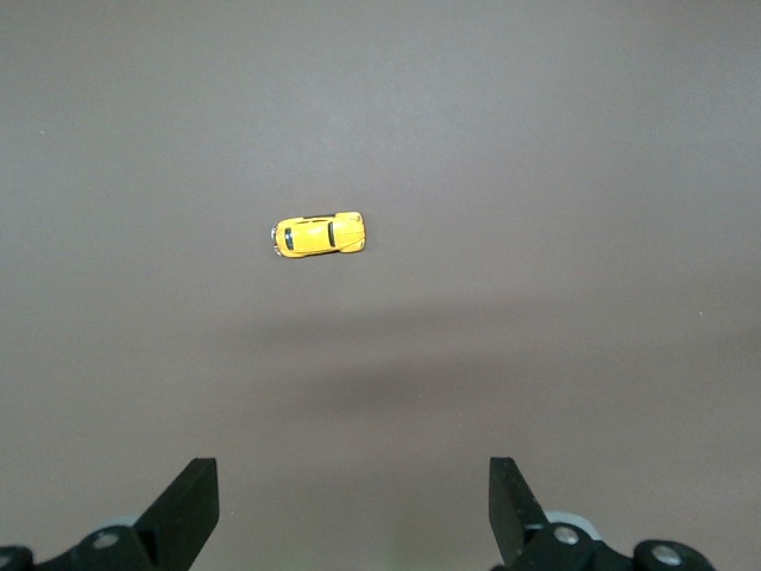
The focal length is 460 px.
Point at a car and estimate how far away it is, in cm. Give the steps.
Location: (300, 237)
Edge pixels: (272, 239), (364, 230)
Size in the image = sqrt((364 - 272)^2 + (239 - 230)^2) = 92 px
True size ≈ 10.8 cm
Distance = focal length * true size / size in the image = 460 * 10.8 / 92 = 54.0 cm
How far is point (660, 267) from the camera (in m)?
0.582
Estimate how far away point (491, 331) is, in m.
0.590
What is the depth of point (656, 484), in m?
0.638
